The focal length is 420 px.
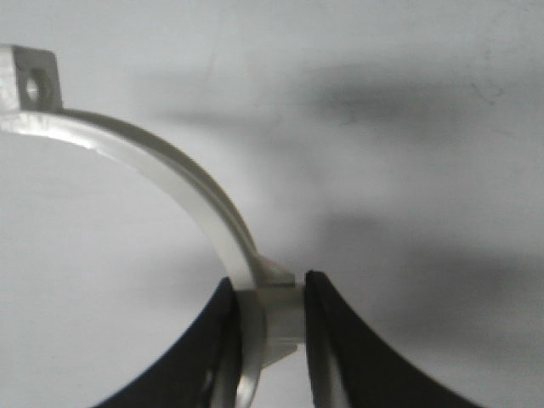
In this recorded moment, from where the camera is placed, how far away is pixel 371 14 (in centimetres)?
16.8

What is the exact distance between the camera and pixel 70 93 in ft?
0.577

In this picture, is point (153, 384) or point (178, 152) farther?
point (178, 152)

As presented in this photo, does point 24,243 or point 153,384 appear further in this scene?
point 24,243

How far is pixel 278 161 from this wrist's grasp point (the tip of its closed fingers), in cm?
7.6

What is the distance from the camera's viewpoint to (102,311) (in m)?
0.189

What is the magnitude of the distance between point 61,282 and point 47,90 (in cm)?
11.1

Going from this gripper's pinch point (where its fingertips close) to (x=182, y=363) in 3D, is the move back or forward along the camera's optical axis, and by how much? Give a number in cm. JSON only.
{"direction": "back", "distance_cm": 4.3}

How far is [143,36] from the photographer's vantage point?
172 mm

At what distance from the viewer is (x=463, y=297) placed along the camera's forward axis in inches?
7.22

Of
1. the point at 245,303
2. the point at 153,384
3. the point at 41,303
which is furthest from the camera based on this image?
the point at 41,303

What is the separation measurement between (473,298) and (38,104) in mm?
179

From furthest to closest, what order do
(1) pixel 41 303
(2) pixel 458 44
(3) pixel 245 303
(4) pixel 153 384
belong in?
1. (1) pixel 41 303
2. (2) pixel 458 44
3. (3) pixel 245 303
4. (4) pixel 153 384

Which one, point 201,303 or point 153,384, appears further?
point 201,303

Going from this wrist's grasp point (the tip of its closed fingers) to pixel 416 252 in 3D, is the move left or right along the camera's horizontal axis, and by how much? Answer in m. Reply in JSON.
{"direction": "right", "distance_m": 0.061}

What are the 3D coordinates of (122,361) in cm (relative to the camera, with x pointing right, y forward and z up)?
(-6.7, 19.3, -7.6)

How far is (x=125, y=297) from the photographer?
7.40 inches

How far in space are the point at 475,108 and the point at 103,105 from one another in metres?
0.153

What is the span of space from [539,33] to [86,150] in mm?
191

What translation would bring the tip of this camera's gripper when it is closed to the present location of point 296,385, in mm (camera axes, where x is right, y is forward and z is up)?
(9, 76, -55)

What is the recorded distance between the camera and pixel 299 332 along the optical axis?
0.355ft

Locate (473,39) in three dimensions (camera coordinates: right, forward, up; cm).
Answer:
(8.1, 16.8, 6.2)

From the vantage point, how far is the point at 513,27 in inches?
6.57

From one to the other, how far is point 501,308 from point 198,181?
0.152 metres

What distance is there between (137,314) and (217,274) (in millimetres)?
41

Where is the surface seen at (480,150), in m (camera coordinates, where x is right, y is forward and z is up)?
(0.087, 0.174, 0.018)

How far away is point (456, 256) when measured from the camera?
18.1cm
